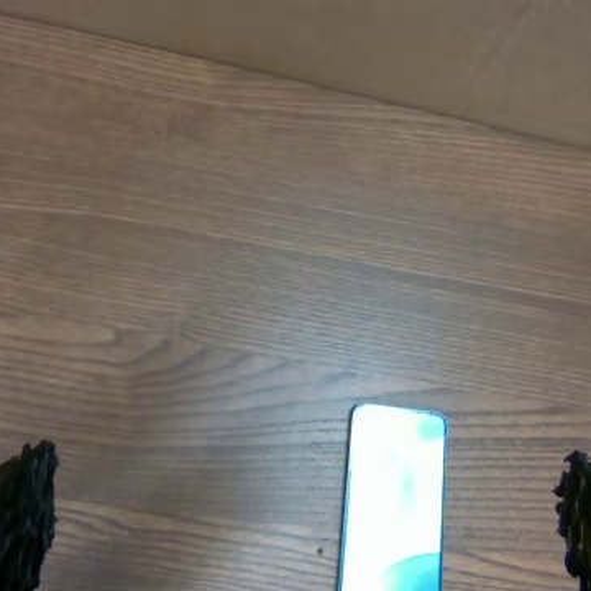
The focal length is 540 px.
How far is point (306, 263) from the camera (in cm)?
44.0
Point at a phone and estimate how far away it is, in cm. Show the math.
Position in the image: (398, 435)
Opposite edges: (344, 496), (443, 503)
Apparent size = sqrt((443 - 344)^2 + (503 - 496)^2) = 99 px
Real size: about 7.4 cm
Depth = focal length * real size / apparent size = 540 * 7.4 / 99 = 40.4 cm
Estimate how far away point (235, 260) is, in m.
0.431
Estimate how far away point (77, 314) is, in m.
0.398
